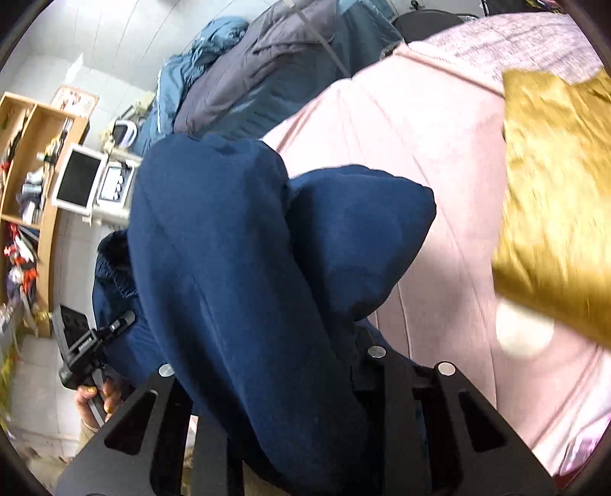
How much further from the lens than the surface at x=431, y=355 is the surface at x=204, y=124? -> About 839 mm
Order the surface at x=304, y=106 and the surface at x=204, y=254 by distance to the camera: which is closest? -> The surface at x=204, y=254
I want to know how far the surface at x=256, y=307 is from the camera. -> About 59 mm
